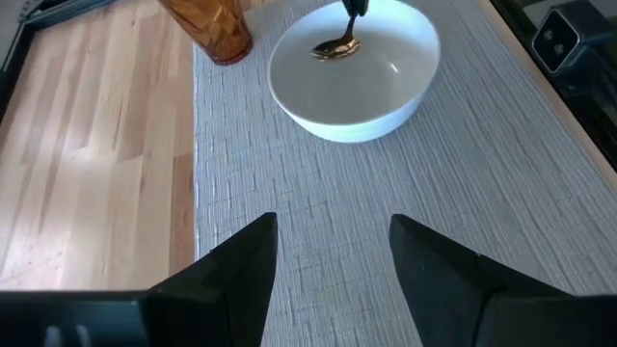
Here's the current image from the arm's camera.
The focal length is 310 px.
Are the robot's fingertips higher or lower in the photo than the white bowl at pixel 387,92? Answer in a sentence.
The robot's fingertips are lower in the photo.
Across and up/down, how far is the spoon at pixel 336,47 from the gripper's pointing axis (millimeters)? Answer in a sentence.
The sideways and vertical offset from the gripper's axis to the spoon at pixel 336,47 is 16 mm to the right and 71 mm up.
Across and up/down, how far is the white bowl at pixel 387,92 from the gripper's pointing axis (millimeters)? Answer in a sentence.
The gripper should go 71 mm to the right and 26 mm up.
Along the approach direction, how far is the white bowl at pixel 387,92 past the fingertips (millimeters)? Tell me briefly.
About 250 mm, forward only.
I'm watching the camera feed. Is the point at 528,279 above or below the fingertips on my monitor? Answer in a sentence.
The point at 528,279 appears below the fingertips in the camera image.
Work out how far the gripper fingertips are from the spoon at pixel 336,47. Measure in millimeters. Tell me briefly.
About 269 mm straight-line.
